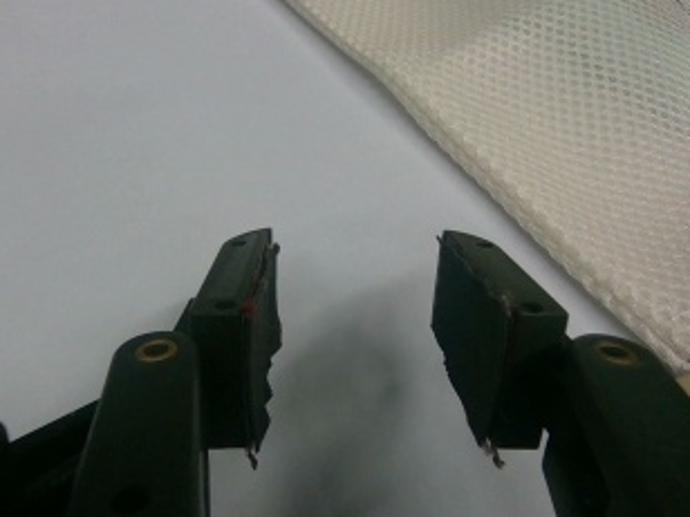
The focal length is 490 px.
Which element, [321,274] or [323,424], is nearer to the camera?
[323,424]

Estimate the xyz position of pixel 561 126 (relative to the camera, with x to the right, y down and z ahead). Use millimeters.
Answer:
(73, -45, 170)

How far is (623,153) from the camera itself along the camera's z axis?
167mm

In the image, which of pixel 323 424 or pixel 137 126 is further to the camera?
pixel 137 126

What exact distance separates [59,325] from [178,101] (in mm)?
93

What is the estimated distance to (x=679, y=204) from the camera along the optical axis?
15.8 centimetres

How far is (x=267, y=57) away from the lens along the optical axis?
0.193 metres

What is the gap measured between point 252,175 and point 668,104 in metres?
0.148

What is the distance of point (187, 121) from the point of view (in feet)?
0.550

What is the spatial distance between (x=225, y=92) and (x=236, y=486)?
0.136 metres

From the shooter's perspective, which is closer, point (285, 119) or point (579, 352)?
point (579, 352)

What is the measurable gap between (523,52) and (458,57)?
0.079 feet

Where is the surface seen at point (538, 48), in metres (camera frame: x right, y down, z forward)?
(0.071, -0.078, 0.183)

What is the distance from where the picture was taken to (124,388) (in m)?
0.060

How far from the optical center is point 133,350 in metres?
0.067

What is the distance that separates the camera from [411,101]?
17.2 centimetres

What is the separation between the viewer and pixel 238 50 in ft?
0.637

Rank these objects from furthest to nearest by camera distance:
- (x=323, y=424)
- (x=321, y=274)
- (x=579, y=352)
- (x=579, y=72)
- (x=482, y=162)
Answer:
1. (x=579, y=72)
2. (x=482, y=162)
3. (x=321, y=274)
4. (x=323, y=424)
5. (x=579, y=352)

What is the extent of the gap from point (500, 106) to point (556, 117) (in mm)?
19

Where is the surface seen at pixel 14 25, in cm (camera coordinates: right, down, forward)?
(-14.0, -9.9, 19.4)

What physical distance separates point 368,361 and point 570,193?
0.086m

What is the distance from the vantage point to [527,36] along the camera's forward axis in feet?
0.607

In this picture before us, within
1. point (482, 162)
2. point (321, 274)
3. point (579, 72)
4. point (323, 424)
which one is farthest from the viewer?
point (579, 72)
